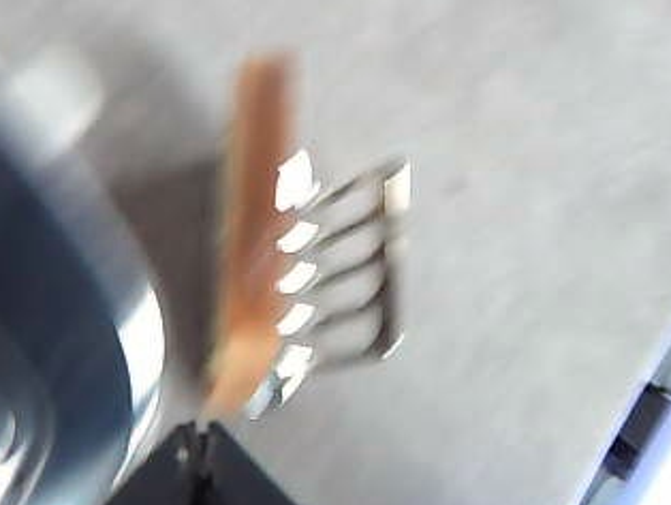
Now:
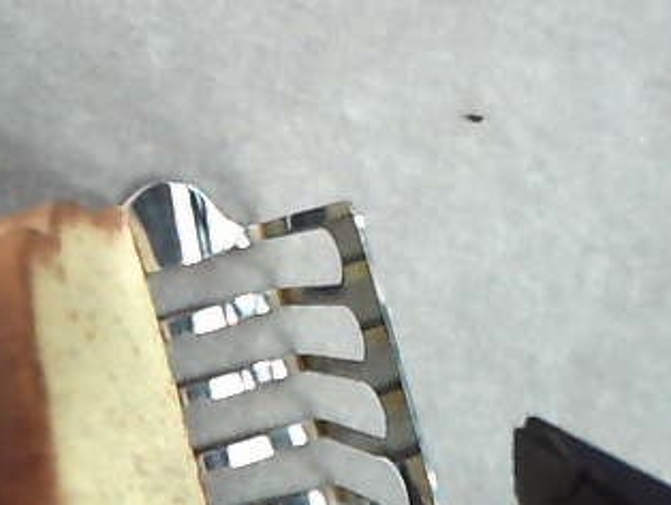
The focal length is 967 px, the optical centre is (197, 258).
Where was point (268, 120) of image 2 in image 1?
[349, 144]
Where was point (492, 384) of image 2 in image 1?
[437, 337]
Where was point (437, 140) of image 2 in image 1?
[441, 189]
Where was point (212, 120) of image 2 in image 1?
[318, 132]
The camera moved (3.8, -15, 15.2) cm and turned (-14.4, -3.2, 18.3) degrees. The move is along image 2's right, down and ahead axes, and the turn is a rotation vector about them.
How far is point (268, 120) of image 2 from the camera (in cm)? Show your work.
Same point in image 1: (349, 144)
Lens distortion: small
Without the rotation = (349, 144) rotated by (14.4, 3.2, -18.3) degrees = (329, -170)
Disparity in y = -170 - 120 = -290 px
Pixels from centre = -170 - 258 = -428 px
Depth = (focal length * move down - pixels from centre * move ahead) / disparity = (967 * (-15) - (-428) * 15.2) / (-290) = (-14505 - (-6505.6)) / (-290) = -7999.4 / (-290) = 27.6 cm
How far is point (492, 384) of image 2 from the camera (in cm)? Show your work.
Same point in image 1: (437, 337)
Lens distortion: small
Without the rotation = (437, 337) rotated by (14.4, 3.2, -18.3) degrees = (474, 4)
Disparity in y = 4 - 384 = -380 px
Pixels from centre = 4 - 258 = -254 px
Depth = (focal length * move down - pixels from centre * move ahead) / disparity = (967 * (-15) - (-254) * 15.2) / (-380) = (-14505 - (-3860.8)) / (-380) = -10644.2 / (-380) = 28.0 cm
